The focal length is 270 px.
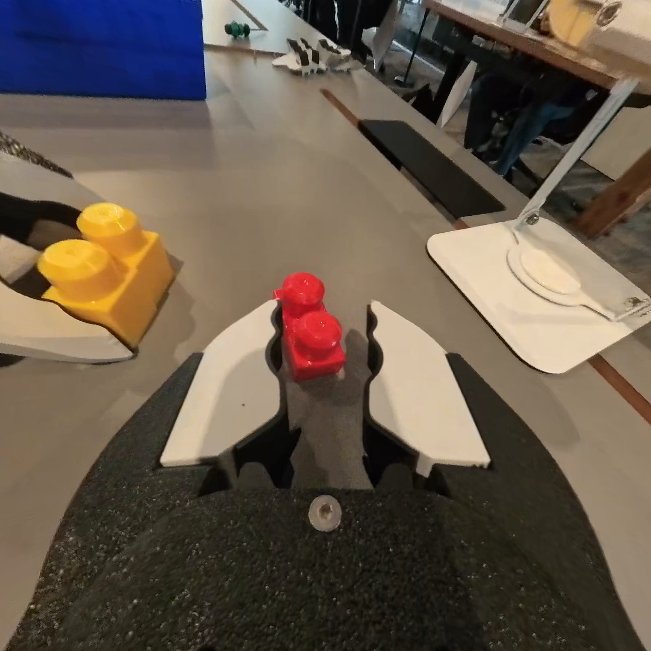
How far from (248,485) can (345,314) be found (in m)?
0.165

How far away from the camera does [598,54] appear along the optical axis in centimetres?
20.0

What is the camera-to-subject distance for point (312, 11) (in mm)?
2965

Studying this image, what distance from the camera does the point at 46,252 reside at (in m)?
0.125

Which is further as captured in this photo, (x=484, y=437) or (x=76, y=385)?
(x=76, y=385)

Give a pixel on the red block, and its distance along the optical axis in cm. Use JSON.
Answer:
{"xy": [310, 334], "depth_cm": 14.9}

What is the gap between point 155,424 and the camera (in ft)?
0.224

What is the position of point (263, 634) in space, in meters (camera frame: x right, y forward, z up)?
(-0.008, 0.036, -0.041)

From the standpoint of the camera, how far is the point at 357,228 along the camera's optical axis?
277mm

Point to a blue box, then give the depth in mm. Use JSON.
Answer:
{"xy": [102, 45], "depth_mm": 293}

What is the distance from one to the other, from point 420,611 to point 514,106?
7.407 ft

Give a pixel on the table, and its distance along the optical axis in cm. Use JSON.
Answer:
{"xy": [246, 211], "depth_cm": 26.0}

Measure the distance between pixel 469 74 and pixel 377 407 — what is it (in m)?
2.760

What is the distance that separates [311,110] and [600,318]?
46.5 cm

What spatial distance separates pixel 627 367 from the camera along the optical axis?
23.7 cm

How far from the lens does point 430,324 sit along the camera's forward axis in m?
0.223

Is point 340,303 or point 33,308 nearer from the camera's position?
point 33,308

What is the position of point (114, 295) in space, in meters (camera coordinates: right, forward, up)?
(-0.109, 0.142, 0.016)

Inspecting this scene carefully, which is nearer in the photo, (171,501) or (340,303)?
(171,501)

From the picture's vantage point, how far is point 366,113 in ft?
1.513
